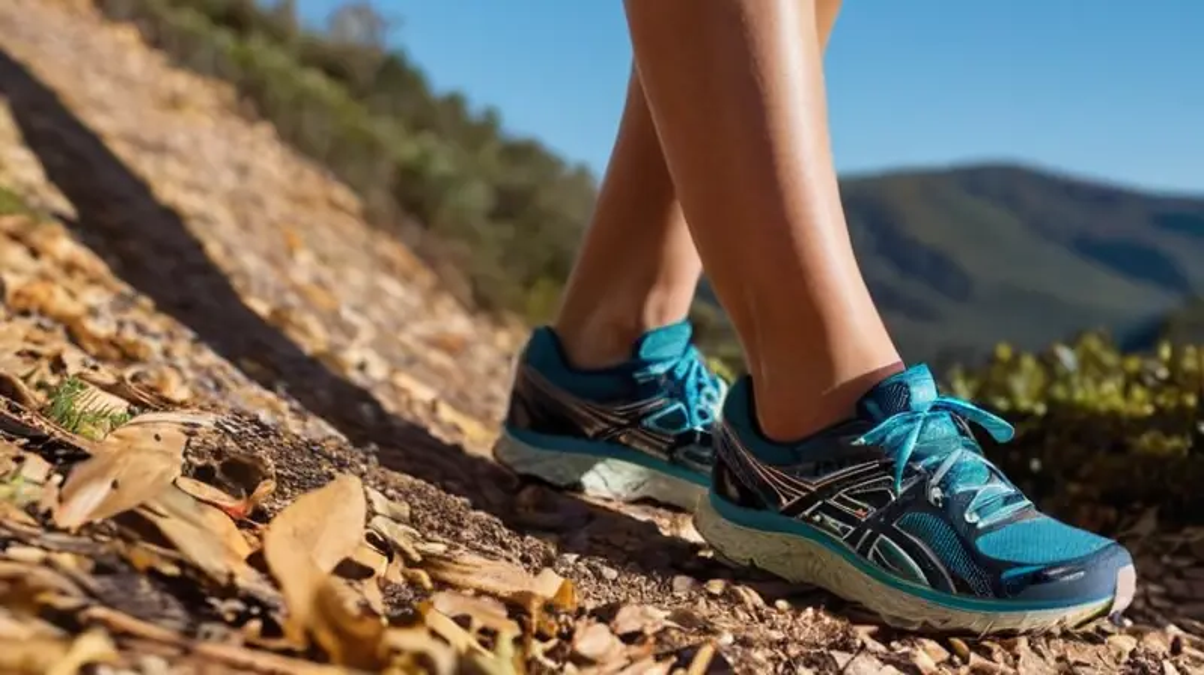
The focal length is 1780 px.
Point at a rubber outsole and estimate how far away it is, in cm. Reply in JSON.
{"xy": [881, 594], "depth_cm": 100.9}
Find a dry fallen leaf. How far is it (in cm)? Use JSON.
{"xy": [313, 544], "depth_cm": 85.0}
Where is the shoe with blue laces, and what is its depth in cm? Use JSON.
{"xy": [906, 517], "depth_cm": 100.9}
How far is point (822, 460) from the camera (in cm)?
103.0
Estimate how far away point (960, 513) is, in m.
1.003
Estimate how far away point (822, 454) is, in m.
1.030
